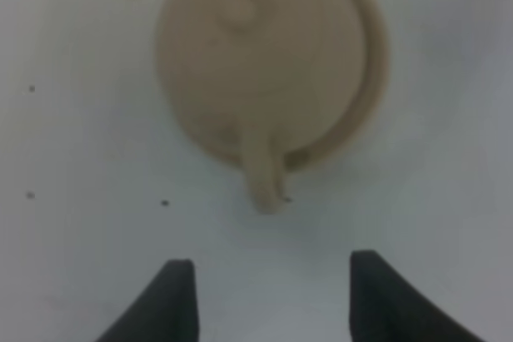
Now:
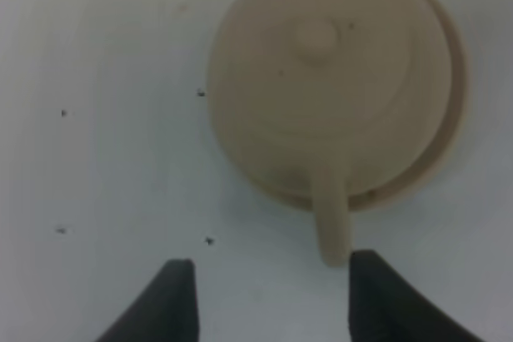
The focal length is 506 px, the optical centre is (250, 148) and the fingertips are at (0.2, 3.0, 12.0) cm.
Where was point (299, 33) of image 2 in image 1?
[229, 8]
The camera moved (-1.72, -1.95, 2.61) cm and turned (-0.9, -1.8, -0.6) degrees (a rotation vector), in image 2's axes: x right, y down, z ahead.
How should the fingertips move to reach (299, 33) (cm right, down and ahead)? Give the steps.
Same point in image 1: (229, 8)
Lens distortion: small
Corrected for the turn = (229, 8) rotated by (0.9, 1.8, 0.6) degrees = (246, -1)
Disparity in x = 246 - 299 = -53 px
Pixels from centre = 246 - 250 = -4 px
Depth = (focal length * move right - pixels from centre * move ahead) / disparity = (506 * (-1.72) - (-4) * 2.61) / (-53) = (-870.32 - (-10.44)) / (-53) = -859.88 / (-53) = 16.2 cm
Right of the camera = (x - centre x) * depth / focal length = (299 - 250) * 16.2 / 506 = 1.6 cm
Down from the camera = (y - centre y) * depth / focal length = (33 - 148) * 16.2 / 506 = -3.7 cm
Offset = (right, down, depth) - fingertips = (1.6, -3.7, 16.2) - (0.2, 3.0, 12.0) = (1.4, -6.7, 4.2) cm
Between the fingers? no
